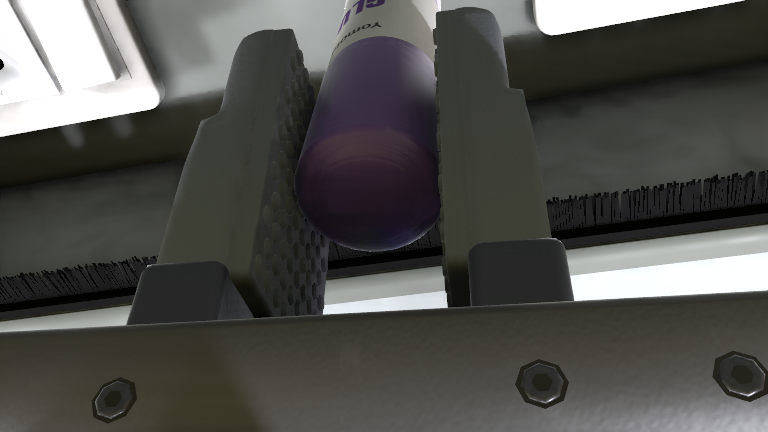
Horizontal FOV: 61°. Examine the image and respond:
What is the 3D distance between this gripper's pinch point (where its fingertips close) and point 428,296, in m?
0.092

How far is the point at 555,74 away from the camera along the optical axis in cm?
26.1

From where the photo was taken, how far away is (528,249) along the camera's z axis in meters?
0.078

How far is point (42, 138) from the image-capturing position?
0.293 meters

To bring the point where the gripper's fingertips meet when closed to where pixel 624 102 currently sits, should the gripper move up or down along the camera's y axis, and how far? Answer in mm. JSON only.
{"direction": "up", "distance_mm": 20}

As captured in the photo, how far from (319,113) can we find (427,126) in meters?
0.019

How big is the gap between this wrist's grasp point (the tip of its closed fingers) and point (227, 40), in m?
0.152

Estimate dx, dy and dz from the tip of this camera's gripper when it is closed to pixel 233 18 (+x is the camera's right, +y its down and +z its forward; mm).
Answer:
(-58, -54, 126)

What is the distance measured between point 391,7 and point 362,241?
0.058 meters

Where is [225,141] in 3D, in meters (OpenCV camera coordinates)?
(-0.024, -0.011, 0.099)

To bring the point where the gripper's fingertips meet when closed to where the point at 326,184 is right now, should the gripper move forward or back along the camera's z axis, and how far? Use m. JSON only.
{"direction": "back", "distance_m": 0.025}

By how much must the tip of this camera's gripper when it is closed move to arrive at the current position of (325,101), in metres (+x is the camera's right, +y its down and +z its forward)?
(-0.009, 0.003, -0.016)

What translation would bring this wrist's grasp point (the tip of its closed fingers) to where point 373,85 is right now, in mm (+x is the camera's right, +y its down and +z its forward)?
(-1, 1, -19)

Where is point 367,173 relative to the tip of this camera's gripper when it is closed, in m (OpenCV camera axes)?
(-0.002, 0.016, -0.027)

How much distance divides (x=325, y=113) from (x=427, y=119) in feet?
0.055

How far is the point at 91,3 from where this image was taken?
246mm

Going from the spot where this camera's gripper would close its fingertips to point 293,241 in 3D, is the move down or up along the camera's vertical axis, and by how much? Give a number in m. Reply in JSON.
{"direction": "down", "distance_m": 0.027}

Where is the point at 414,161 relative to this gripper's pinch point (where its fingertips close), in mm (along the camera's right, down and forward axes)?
(6, 15, -28)

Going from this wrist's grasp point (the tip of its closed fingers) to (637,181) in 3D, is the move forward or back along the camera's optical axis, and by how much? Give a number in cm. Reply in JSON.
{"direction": "forward", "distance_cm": 8.0}

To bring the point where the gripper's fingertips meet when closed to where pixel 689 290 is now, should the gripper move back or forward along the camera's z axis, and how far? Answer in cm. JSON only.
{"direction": "forward", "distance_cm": 6.9}
